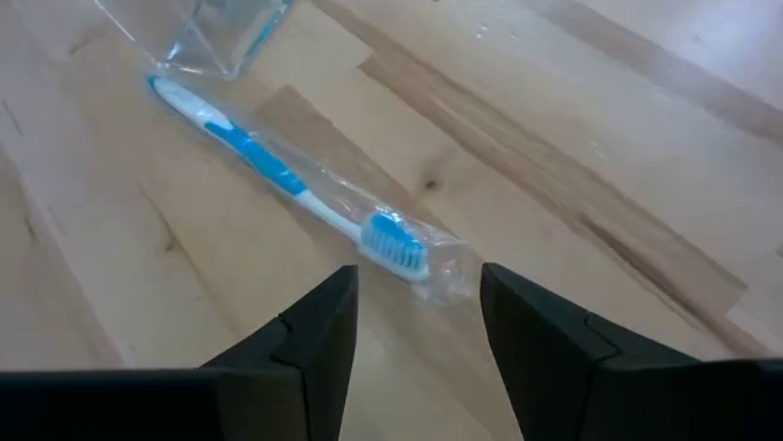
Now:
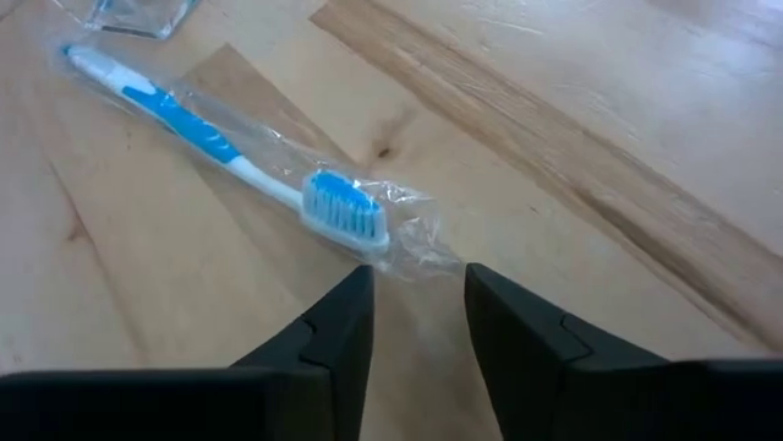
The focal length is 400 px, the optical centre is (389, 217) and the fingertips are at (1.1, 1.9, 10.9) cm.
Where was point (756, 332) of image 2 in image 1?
[725, 340]
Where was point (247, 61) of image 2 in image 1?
[307, 103]
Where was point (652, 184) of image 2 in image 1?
[635, 212]
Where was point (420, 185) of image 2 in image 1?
[458, 217]
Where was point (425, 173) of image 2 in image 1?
[463, 203]
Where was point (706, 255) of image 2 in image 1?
[677, 269]
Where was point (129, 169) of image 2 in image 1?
[212, 194]
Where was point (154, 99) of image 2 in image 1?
[233, 135]
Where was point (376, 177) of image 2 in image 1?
[423, 215]
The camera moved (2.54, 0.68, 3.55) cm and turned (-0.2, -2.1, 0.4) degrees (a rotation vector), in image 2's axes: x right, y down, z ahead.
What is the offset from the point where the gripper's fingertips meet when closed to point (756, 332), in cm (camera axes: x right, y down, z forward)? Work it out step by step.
Same point in image 1: (725, 340)
Lens distortion: too large to triangulate
Depth by eye ≈ 9.7 cm
Right of the camera = (x - centre x) × depth / focal length = (756 - 389) × 9.7 / 400 = 8.9 cm
Down from the camera = (y - centre y) × depth / focal length = (332 - 217) × 9.7 / 400 = 2.8 cm
From the fingertips = (right, down, depth) - fingertips = (8.9, 2.8, 9.7) - (1.1, 1.9, 10.9) = (7.8, 0.9, -1.2) cm
Is that point where the fingertips would close? no
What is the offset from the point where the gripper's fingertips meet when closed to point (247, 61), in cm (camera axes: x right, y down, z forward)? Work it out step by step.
Same point in image 1: (307, 103)
Lens distortion: small
Corrected for the turn = (307, 103) rotated by (0.2, 2.1, -0.4) degrees = (321, 103)
Parallax in x = 321 - 247 = 74 px
Pixels from centre = 321 - 389 = -68 px
Depth = (focal length × move right - pixels from centre × move ahead) / parallax = (400 × 2.54 - (-68) × 3.55) / 74 = (1016 - (-241.4)) / 74 = 1257.4 / 74 = 17.0 cm
Right of the camera = (x - centre x) × depth / focal length = (247 - 389) × 17.0 / 400 = -6.0 cm
Down from the camera = (y - centre y) × depth / focal length = (61 - 217) × 17.0 / 400 = -6.6 cm
From the fingertips = (right, down, depth) - fingertips = (-6.0, -6.6, 17.0) - (1.1, 1.9, 10.9) = (-7.1, -8.5, 6.1) cm
Is that point where the fingertips would close? no
